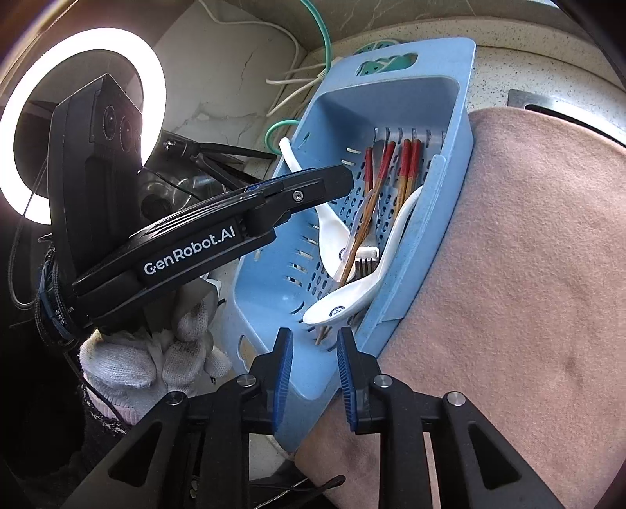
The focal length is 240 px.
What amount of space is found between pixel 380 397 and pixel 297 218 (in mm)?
230

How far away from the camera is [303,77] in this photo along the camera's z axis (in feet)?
1.21

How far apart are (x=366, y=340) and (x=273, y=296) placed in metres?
0.18

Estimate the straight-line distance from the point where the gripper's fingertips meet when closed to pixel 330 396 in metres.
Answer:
0.05

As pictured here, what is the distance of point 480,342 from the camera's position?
12.3cm

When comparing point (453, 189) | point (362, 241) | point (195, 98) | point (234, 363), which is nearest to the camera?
point (453, 189)

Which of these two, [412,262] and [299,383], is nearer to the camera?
[412,262]

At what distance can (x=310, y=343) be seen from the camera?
23.6 cm

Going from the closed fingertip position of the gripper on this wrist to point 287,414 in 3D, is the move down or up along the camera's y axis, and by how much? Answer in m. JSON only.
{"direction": "down", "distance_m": 0.075}

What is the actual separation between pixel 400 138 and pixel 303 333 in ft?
0.77

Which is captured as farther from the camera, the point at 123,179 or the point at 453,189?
the point at 453,189

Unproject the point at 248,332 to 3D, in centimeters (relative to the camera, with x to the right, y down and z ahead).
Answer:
(-6.5, 5.9, 22.7)

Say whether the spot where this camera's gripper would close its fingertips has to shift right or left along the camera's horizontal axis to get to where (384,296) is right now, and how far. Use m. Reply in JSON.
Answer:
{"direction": "right", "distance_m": 0.037}

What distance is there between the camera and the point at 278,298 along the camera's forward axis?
29.2 cm

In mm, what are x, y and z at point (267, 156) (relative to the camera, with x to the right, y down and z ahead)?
(-85, -211, 401)

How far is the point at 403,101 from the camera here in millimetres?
170

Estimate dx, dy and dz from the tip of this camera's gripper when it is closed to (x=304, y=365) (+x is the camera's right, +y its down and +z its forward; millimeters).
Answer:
(-10, 44, 70)

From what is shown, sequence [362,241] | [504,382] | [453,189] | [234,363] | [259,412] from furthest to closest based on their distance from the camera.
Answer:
[234,363], [362,241], [453,189], [504,382], [259,412]

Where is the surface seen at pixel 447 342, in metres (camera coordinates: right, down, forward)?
(0.088, 0.047, 0.139)

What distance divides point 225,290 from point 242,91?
0.39m

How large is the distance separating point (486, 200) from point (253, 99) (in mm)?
419

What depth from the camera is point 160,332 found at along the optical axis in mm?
110

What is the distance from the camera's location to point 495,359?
113 millimetres

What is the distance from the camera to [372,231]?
22.3cm

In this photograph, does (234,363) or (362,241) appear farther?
(234,363)

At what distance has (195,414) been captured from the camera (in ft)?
0.20

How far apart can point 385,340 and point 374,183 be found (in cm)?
15.7
